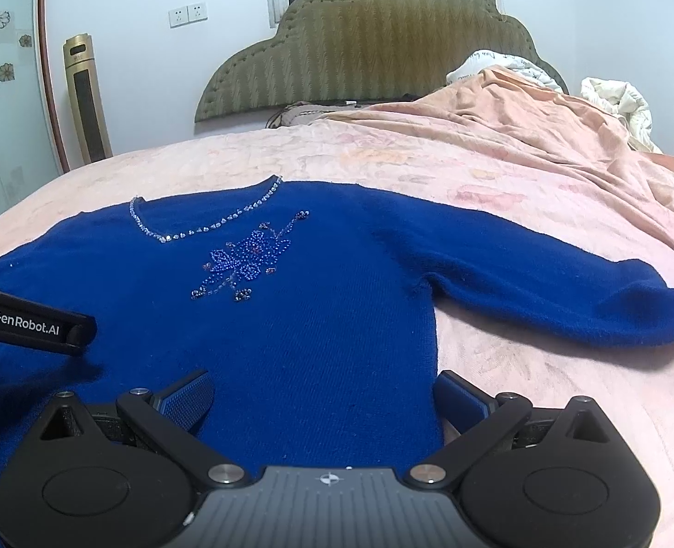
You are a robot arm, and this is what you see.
Q1. Is the point at (174, 80) further away from the camera than the point at (268, 294)? Answer yes or no.
A1. yes

Q2. Which one's further back, the point at (623, 263) or the point at (427, 347)?
A2. the point at (623, 263)

Q3. What's the spatial distance between the point at (427, 347) and the point at (364, 242)? (Unit: meters)
A3. 0.096 meters

Q4. Check whether the distance from the camera to the point at (364, 242) exceeds 0.52 meters. Answer yes or no.
A4. no

Q5. what depth is the point at (580, 158) at
(Unit: meters)
A5. 0.376 meters

